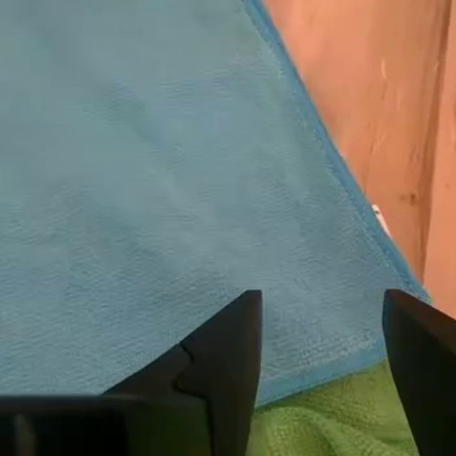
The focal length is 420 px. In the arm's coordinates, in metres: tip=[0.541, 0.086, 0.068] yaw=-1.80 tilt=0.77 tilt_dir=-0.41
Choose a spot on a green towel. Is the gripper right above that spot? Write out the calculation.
Green towel: at (337, 425)
Spot straight below the gripper: (289, 341)
Gap right in the image ~ 0.014 m
Gap up in the image ~ -0.031 m
Image right, in the arm's axes = (cos(yaw), sin(yaw)) = (cos(-1.80), sin(-1.80)) = (-0.227, -0.974)
Image up, in the arm's axes = (-sin(yaw), cos(yaw)) = (0.974, -0.227)
Move = gap right * image right + gap up * image up = 0.014 * (-0.227, -0.974) + (-0.031) * (0.974, -0.227) = (-0.033, -0.007) m
New position = tip + move = (0.541, 0.086) + (-0.033, -0.007) = (0.508, 0.079) m
Distance to move = sqrt((-0.033)**2 + (-0.007)**2) = 0.034 m
Lined up (within 0.02 m)? 0.034 >= 0.02, so no
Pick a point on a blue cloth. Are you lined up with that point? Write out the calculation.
Blue cloth: at (113, 184)
Spot straight below the gripper: (289, 341)
Gap right in the image ~ -0.077 m
Gap up in the image ~ 0.064 m
Image right, in the arm's axes = (cos(yaw), sin(yaw)) = (cos(-1.80), sin(-1.80)) = (-0.227, -0.974)
Image up, in the arm's axes = (-sin(yaw), cos(yaw)) = (0.974, -0.227)
Move = gap right * image right + gap up * image up = -0.077 * (-0.227, -0.974) + 0.064 * (0.974, -0.227) = (0.080, 0.060) m
New position = tip + move = (0.541, 0.086) + (0.080, 0.060) = (0.621, 0.146) m
Distance to move = sqrt(0.080**2 + 0.060**2) = 0.100 m
Lined up (within 0.02 m)? 0.100 >= 0.02, so no
